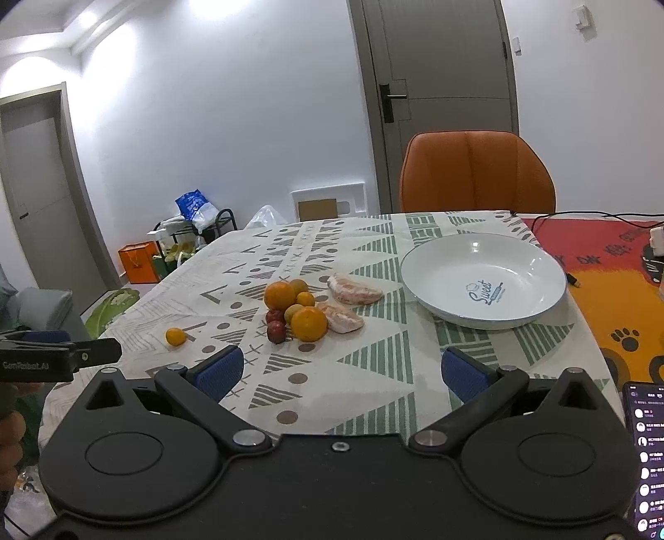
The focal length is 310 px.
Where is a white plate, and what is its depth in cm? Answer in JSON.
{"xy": [485, 282], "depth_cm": 37.1}
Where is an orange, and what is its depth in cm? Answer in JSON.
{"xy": [307, 323], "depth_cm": 32.7}
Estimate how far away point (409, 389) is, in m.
0.255
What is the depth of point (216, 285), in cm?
47.5
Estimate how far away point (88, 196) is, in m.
1.980
